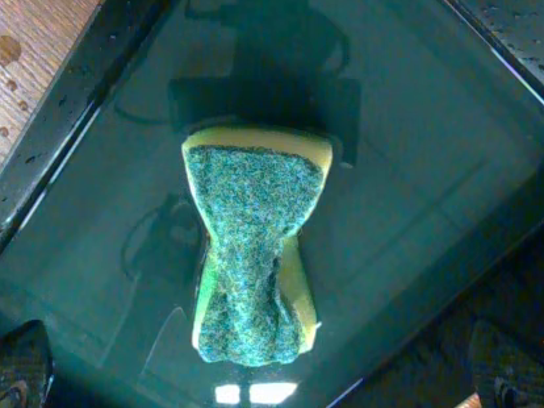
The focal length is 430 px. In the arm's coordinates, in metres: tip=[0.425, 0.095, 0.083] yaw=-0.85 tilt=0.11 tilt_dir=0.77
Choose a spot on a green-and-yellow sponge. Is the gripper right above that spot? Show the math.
Green-and-yellow sponge: at (256, 249)
Spot straight below the gripper: (264, 225)
Error right in the image ≈ -0.003 m
Error up in the image ≈ -0.011 m
Image right, in the arm's axes = (cos(yaw), sin(yaw)) = (cos(-0.85), sin(-0.85)) = (0.660, -0.751)
Image up, in the arm's axes = (-sin(yaw), cos(yaw)) = (0.751, 0.660)
Move = error right · image right + error up · image up = -0.003 · (0.660, -0.751) + (-0.011) · (0.751, 0.660) = (-0.010, -0.005) m
Target = tip + move = (0.425, 0.095) + (-0.010, -0.005) = (0.415, 0.090) m
Length of the move = √((-0.010)² + (-0.005)²) = 0.011 m
Lined up (within 0.02 m)? 0.011 < 0.02, so yes
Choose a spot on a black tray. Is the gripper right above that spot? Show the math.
Black tray: at (475, 124)
Spot straight below the gripper: (264, 225)
Error right in the image ≈ 0.083 m
Error up in the image ≈ 0.032 m
Image right, in the arm's axes = (cos(yaw), sin(yaw)) = (cos(-0.85), sin(-0.85)) = (0.660, -0.751)
Image up, in the arm's axes = (-sin(yaw), cos(yaw)) = (0.751, 0.660)
Move = error right · image right + error up · image up = 0.083 · (0.660, -0.751) + 0.032 · (0.751, 0.660) = (0.079, -0.041) m
Target = tip + move = (0.425, 0.095) + (0.079, -0.041) = (0.504, 0.054) m
Length of the move = √(0.079² + (-0.041)²) = 0.089 m
Lined up (within 0.02 m)? 0.089 ≥ 0.02, so no
